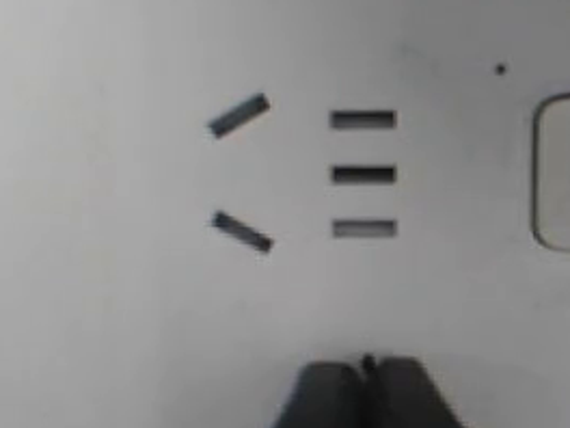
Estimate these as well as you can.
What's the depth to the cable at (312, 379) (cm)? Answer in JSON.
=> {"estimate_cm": null}
Point to an outlet. Answer in JSON.
=> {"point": [318, 174]}
